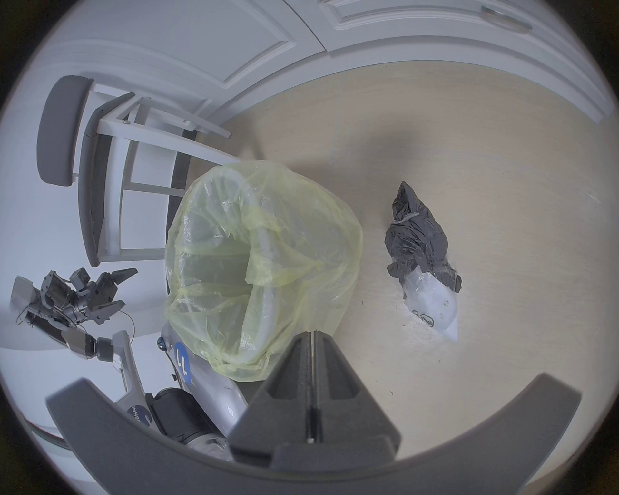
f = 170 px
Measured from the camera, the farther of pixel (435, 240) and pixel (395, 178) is pixel (395, 178).
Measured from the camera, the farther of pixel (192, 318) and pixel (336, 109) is pixel (336, 109).
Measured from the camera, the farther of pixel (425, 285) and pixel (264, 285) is pixel (425, 285).
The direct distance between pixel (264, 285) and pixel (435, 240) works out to 0.21 m.
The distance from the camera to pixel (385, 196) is 0.29 m.
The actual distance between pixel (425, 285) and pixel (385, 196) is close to 0.17 m.
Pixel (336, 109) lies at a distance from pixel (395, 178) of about 0.23 m.
